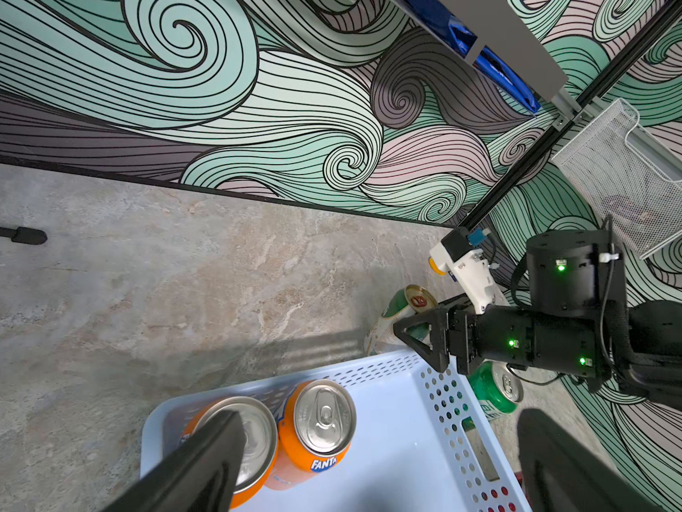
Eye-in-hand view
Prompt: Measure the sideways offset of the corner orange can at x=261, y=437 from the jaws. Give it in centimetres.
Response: 8.2 centimetres to the left

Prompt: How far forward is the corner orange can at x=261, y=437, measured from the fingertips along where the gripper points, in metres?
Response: 0.064 metres

